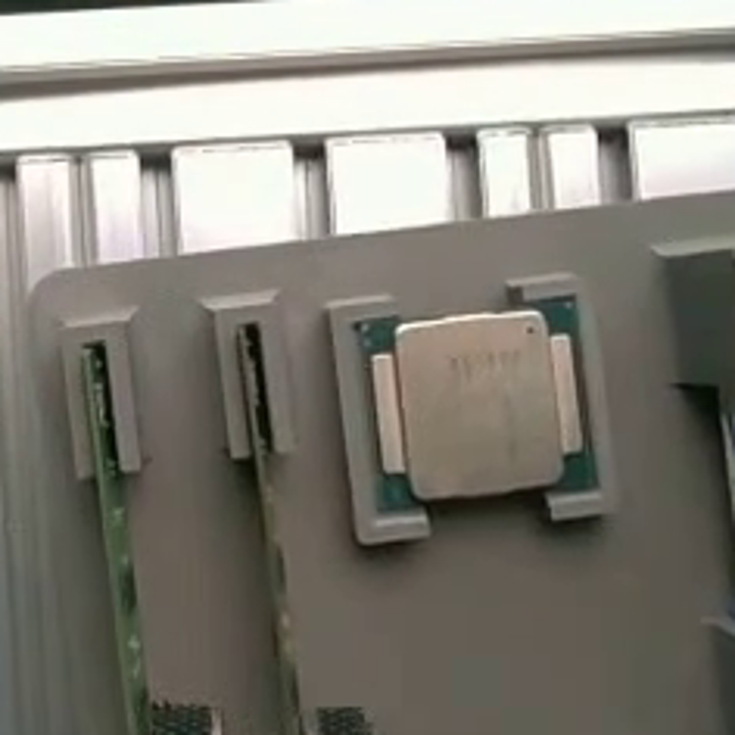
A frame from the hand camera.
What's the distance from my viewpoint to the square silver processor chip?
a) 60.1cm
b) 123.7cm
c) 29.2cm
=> c
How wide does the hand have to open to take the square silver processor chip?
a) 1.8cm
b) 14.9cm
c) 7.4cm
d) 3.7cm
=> d
